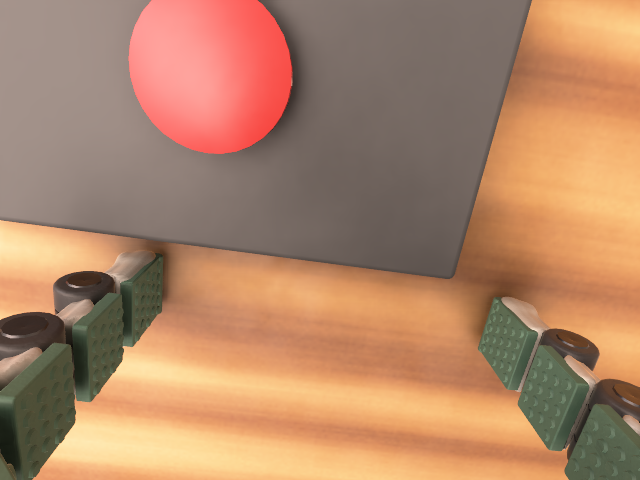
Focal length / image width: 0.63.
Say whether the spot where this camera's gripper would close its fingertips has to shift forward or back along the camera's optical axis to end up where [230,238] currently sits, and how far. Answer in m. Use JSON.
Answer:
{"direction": "back", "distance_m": 0.037}

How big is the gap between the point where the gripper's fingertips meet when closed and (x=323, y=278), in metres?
0.009

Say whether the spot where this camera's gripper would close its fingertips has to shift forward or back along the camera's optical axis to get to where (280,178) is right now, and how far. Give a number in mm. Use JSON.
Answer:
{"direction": "back", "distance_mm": 42}

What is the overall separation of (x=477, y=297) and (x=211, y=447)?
0.125 metres

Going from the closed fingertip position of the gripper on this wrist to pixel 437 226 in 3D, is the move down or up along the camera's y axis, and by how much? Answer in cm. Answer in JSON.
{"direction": "up", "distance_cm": 2.6}

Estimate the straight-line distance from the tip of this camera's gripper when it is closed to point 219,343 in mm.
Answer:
45

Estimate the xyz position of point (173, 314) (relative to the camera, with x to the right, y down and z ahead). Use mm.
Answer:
(-54, 28, 153)

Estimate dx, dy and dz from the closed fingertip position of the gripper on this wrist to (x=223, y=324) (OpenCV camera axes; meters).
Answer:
(-0.039, 0.009, 0.006)

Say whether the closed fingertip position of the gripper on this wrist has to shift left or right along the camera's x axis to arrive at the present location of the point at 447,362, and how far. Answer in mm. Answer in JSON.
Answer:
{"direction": "right", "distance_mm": 47}

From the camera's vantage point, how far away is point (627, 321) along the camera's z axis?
15.7 centimetres

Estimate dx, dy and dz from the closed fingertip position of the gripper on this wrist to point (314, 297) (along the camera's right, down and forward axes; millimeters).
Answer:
(-5, -1, 3)

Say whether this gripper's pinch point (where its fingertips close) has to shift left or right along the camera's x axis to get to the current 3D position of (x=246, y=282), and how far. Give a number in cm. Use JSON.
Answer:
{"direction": "left", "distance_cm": 2.9}

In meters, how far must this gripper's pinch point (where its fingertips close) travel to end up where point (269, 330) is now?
0.026

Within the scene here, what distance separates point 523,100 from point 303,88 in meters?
0.074

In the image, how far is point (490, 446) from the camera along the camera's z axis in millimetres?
176

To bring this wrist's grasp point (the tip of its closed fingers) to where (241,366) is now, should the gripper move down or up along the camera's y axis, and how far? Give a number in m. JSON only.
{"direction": "down", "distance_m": 0.027}

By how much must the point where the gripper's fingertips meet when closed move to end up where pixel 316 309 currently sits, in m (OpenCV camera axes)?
(-0.004, 0.003, 0.005)

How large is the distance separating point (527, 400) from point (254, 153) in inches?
4.15

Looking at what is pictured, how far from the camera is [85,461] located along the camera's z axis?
0.576 feet

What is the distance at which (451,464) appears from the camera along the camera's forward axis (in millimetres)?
179
